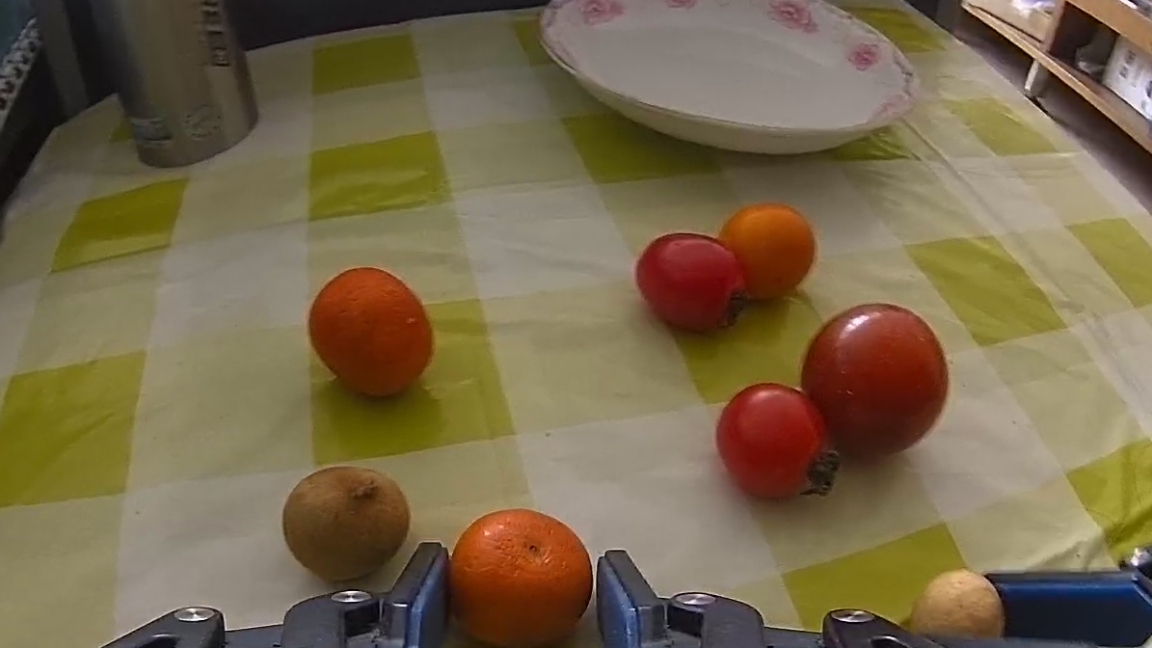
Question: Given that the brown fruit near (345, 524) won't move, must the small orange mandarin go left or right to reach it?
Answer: left

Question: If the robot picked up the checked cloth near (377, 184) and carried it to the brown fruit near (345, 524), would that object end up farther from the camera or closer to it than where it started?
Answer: closer

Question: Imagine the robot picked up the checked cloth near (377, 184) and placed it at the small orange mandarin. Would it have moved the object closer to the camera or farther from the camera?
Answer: closer

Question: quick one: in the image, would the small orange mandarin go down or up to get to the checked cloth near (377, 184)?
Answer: up

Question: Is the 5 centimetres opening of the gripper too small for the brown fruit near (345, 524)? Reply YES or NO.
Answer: NO.

